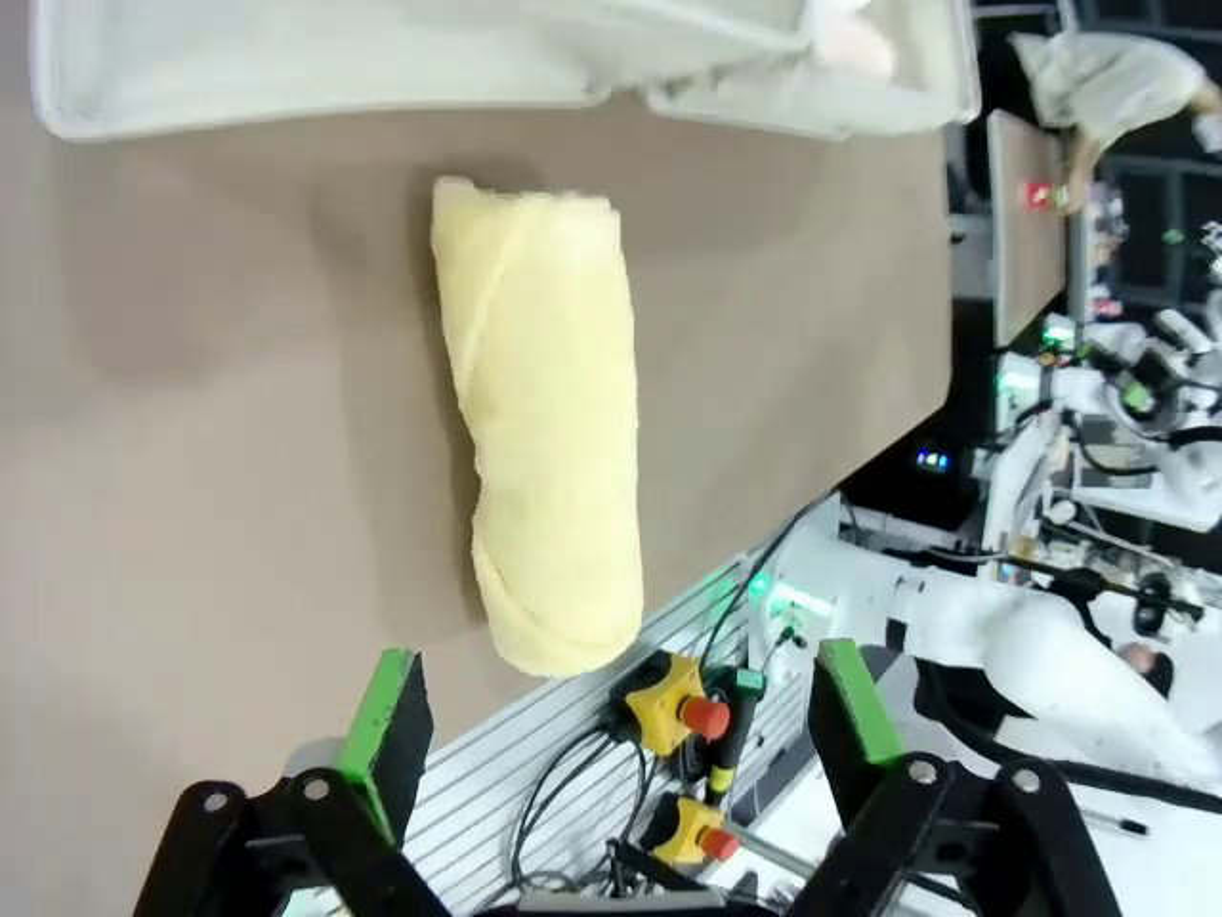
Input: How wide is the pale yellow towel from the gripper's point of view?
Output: approximately 7.1 cm
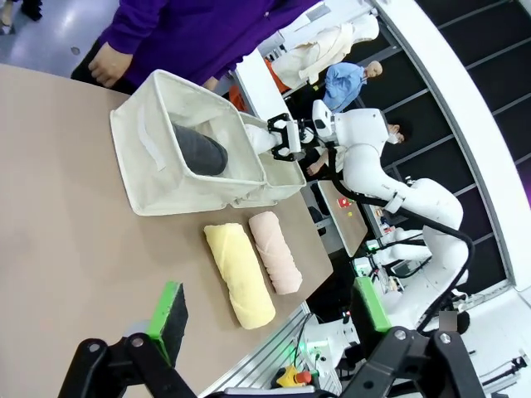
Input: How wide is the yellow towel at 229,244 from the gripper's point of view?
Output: approximately 7.4 cm
